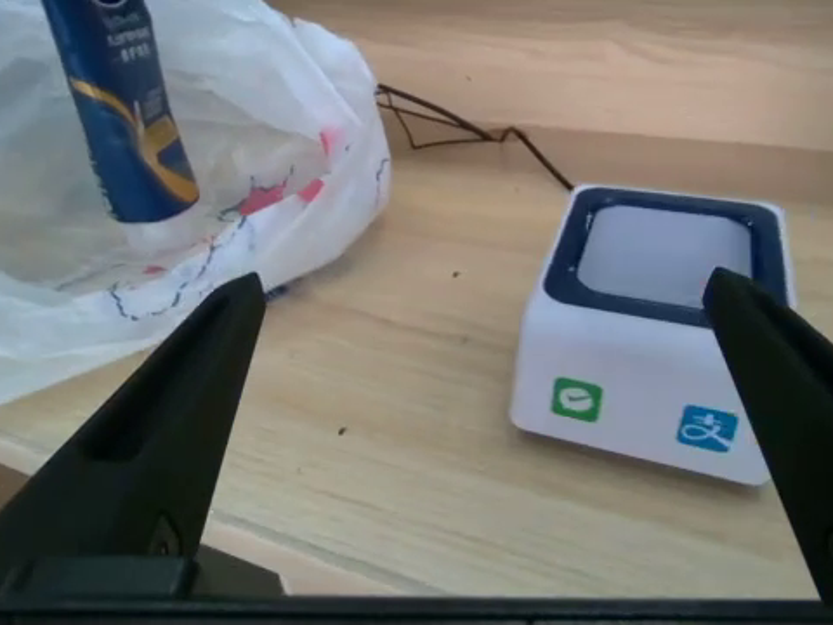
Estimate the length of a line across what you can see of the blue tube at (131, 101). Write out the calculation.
Actual span ≈ 5.3 cm
Edge pixels: (81, 117), (164, 91)
Span in pixels = sqrt((164 - 81)^2 + (117 - 91)^2) = 87 px
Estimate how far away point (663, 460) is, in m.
0.22
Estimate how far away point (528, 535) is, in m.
0.21
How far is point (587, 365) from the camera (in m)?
0.22
